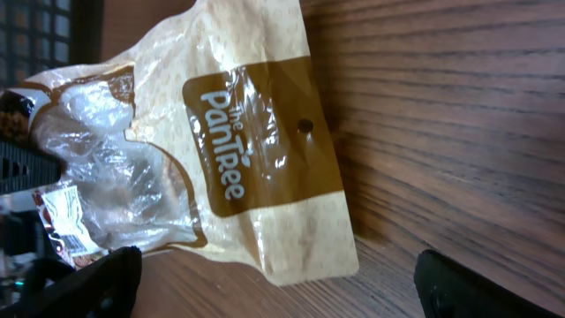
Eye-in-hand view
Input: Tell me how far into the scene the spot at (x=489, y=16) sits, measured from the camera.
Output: The distance between the lens and the spot at (x=489, y=16) is 11.8 cm.
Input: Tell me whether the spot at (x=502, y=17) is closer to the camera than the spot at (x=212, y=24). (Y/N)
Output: Y.
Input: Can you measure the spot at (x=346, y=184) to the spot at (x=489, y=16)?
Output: The distance of the spot at (x=346, y=184) from the spot at (x=489, y=16) is about 10.1 cm.
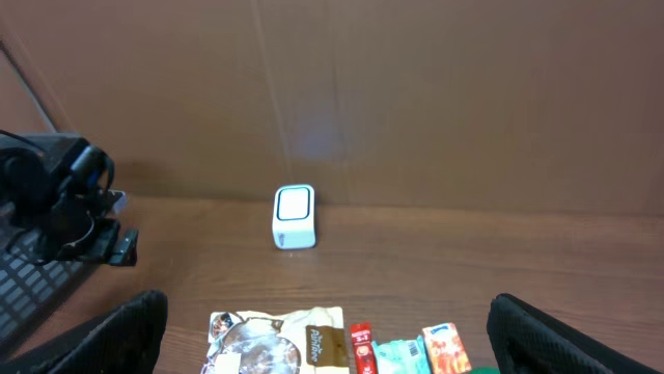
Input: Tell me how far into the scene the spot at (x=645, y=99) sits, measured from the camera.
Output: The distance between the lens and the spot at (x=645, y=99) is 55.8 cm.
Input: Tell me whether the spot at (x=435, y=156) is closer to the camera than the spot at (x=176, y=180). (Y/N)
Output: Y.
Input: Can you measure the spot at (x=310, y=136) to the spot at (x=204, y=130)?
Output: The distance of the spot at (x=310, y=136) from the spot at (x=204, y=130) is about 26.9 cm.
